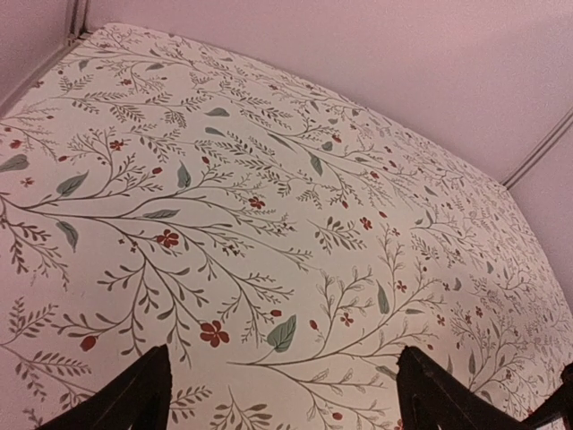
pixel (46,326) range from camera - 13.3 centimetres
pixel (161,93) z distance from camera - 31.5 centimetres
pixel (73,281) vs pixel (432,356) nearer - pixel (73,281)
